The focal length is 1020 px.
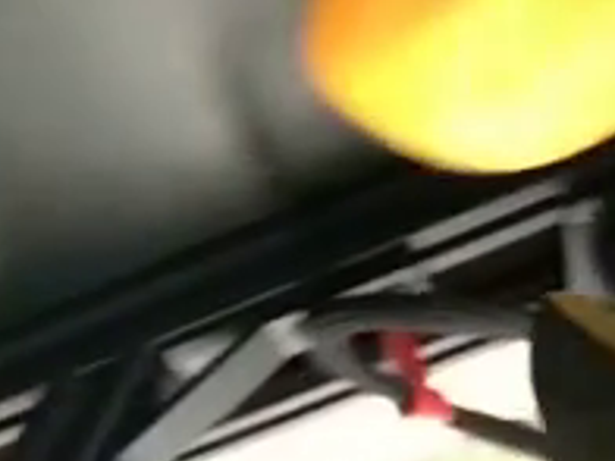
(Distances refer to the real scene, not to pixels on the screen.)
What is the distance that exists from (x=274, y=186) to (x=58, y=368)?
0.072 m

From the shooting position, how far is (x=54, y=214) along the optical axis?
21.1cm

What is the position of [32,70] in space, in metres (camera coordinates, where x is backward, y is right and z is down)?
(-0.179, -0.050, -0.029)

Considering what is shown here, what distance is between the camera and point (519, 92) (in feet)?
0.480

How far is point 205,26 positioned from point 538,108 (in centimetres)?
6.4

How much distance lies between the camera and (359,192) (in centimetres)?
23.6

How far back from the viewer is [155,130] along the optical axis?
0.656 feet

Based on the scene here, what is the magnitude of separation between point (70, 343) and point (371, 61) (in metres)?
0.125

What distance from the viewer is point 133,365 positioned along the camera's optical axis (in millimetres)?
248

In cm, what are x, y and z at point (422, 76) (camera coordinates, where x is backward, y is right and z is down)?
(-14.7, 1.5, -2.2)

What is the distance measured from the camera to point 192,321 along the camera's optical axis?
0.244 meters

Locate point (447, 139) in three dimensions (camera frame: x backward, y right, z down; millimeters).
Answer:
(-154, 20, -13)

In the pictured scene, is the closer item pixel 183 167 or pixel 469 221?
pixel 183 167

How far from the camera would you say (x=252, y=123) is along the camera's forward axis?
0.679 ft

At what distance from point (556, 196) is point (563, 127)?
98mm

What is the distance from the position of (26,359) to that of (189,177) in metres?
0.067

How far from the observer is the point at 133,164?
0.675 feet

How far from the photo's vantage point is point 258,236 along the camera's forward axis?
0.772 ft
